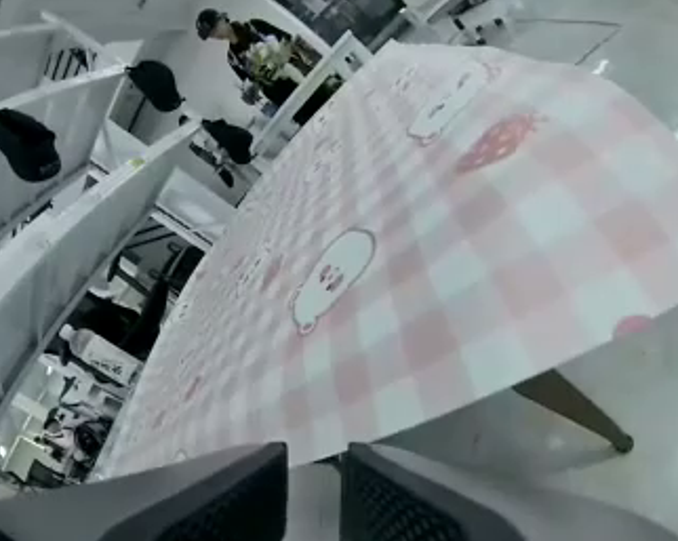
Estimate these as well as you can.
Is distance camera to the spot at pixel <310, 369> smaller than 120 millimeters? no
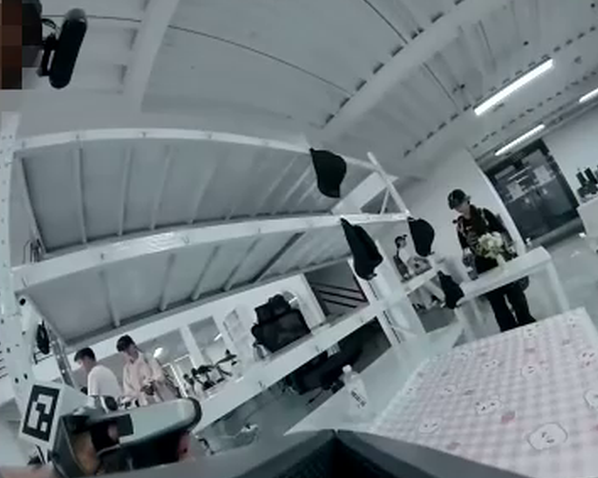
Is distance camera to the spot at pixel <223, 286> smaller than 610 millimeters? no
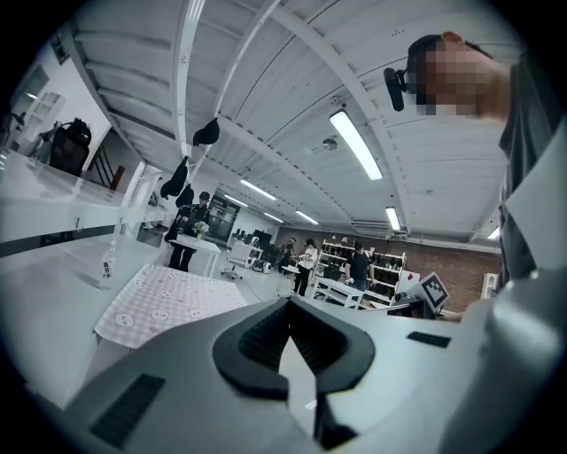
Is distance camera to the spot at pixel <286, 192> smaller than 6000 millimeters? yes
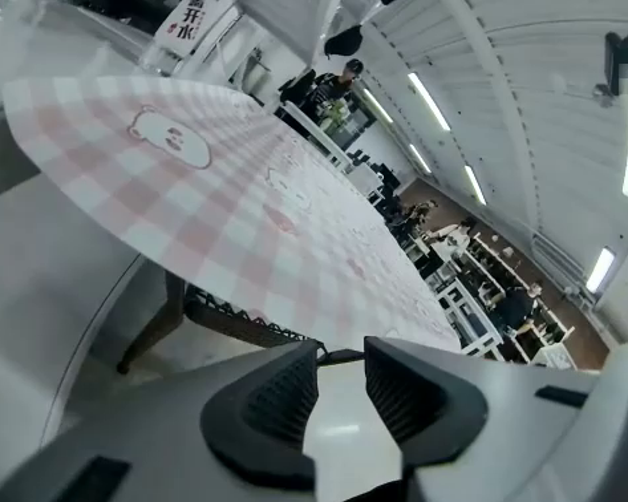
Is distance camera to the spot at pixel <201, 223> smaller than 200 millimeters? yes
